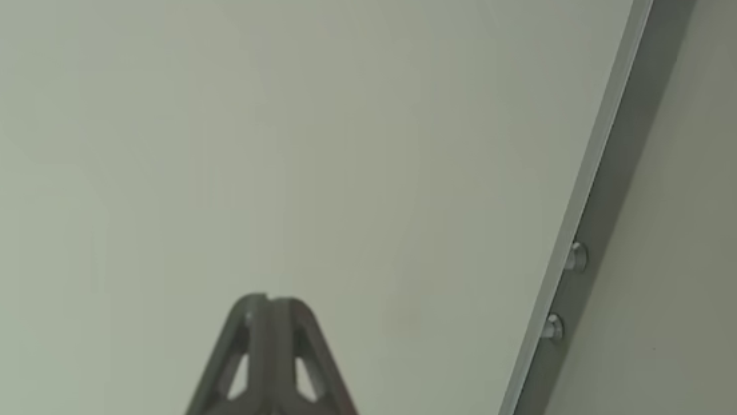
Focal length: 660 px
Q1. Is the point at (725, 126) more than 10 in from where the picture was taken?
A1. Yes

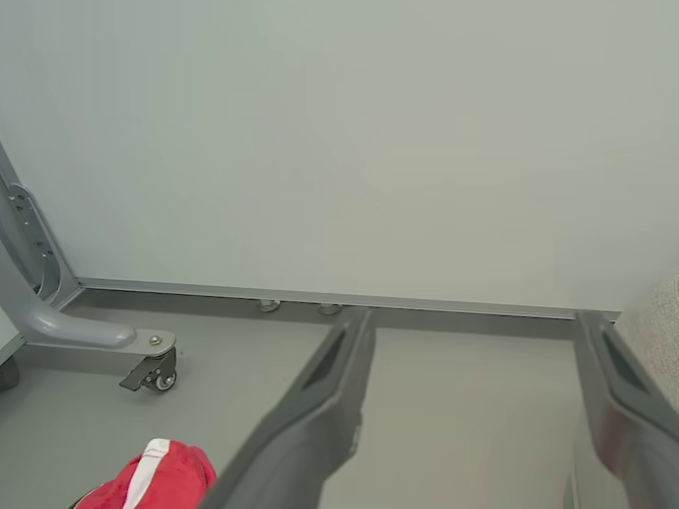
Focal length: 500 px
Q2. Is the point at (3, 430) more than 60 in from where the picture was taken?
A2. No

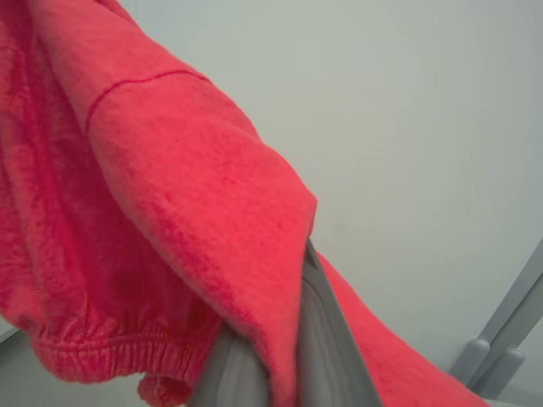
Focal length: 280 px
Q3. Is the point at (516, 247) more than 8.9 in from where the picture was taken?
A3. Yes

